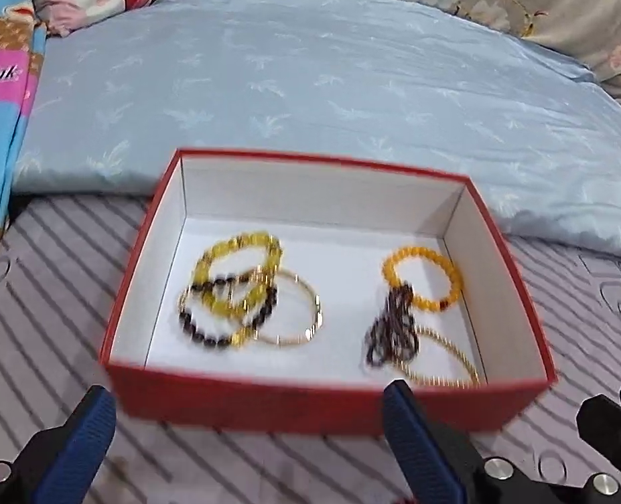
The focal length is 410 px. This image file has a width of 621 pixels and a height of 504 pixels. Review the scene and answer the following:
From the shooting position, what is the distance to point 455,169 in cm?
37.8

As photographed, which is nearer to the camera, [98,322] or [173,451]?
[173,451]

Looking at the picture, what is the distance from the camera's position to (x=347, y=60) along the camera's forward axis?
0.574m

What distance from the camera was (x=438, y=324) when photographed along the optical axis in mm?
283

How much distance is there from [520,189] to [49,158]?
0.446 metres

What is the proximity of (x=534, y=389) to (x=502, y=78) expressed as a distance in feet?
2.316

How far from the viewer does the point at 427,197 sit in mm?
325

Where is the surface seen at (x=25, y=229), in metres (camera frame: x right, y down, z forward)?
(-0.241, -0.022, 0.291)

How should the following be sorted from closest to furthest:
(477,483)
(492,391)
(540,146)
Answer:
(477,483), (492,391), (540,146)

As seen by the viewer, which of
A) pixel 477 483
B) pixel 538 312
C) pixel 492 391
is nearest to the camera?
pixel 477 483

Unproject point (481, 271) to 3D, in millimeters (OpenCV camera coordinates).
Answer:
(126, 13, 283)

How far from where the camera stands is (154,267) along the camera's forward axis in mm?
242

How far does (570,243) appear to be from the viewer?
0.377m

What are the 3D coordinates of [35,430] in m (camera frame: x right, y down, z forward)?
(-0.153, 0.102, 0.179)

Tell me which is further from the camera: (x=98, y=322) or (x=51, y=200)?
(x=51, y=200)

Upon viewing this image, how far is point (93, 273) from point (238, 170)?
0.133 meters

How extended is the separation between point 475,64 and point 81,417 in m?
0.861

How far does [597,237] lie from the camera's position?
37.1cm

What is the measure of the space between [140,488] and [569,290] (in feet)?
1.237

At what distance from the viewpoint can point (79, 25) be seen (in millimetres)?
608

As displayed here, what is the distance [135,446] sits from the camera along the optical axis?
0.190 metres

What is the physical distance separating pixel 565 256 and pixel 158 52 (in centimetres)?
57.7
